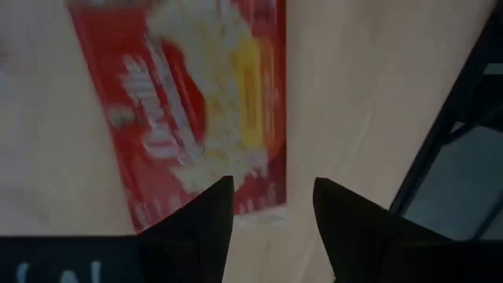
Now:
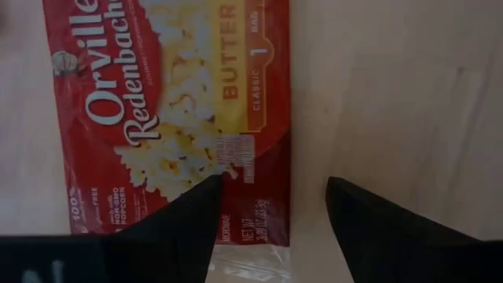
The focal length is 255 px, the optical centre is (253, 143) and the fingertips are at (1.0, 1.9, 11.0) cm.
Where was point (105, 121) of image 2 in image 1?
[162, 155]
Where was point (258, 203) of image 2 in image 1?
[270, 186]
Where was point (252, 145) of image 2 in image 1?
[266, 154]
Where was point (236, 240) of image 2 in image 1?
[255, 208]
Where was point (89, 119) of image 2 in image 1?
[146, 153]
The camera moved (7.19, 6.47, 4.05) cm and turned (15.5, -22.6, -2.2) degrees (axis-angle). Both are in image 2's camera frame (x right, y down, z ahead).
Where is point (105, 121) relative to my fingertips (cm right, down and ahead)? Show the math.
In image 1: (162, 155)
Lens distortion: small
With the camera's turn undone = (162, 155) rotated by (-15.5, 22.6, 2.2) degrees = (263, 223)
Disparity in x = 263 - 105 = 158 px
Pixels from centre = 263 - 253 = 10 px
Depth = (focal length · move right - pixels from centre · move ahead) / disparity = (255 · 7.19 - 10 · 4.05) / 158 = (1833.45 - 40.5) / 158 = 1792.95 / 158 = 11.3 cm
Right of the camera = (x - centre x) · depth / focal length = (105 - 253) · 11.3 / 255 = -6.6 cm
Down from the camera = (y - centre y) · depth / focal length = (121 - 143) · 11.3 / 255 = -1.0 cm
Offset = (right, down, depth) - fingertips = (-6.6, -1.0, 11.3) - (1.0, 1.9, 11.0) = (-7.6, -2.9, 0.3) cm
Between the fingers? no
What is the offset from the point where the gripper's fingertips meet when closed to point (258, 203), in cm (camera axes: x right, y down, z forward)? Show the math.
In image 1: (270, 186)
Lens distortion: small
With the camera's turn undone = (270, 186) rotated by (-15.5, 22.6, 2.2) degrees = (384, 277)
Disparity in x = 384 - 258 = 126 px
Pixels from centre = 384 - 253 = 131 px
Depth = (focal length · move right - pixels from centre · move ahead) / disparity = (255 · 7.19 - 131 · 4.05) / 126 = (1833.45 - 530.55) / 126 = 1302.9 / 126 = 10.3 cm
Right of the camera = (x - centre x) · depth / focal length = (258 - 253) · 10.3 / 255 = 0.2 cm
Down from the camera = (y - centre y) · depth / focal length = (203 - 143) · 10.3 / 255 = 2.4 cm
Offset = (right, down, depth) - fingertips = (0.2, 2.4, 10.3) - (1.0, 1.9, 11.0) = (-0.8, 0.5, -0.7) cm
Between the fingers? yes
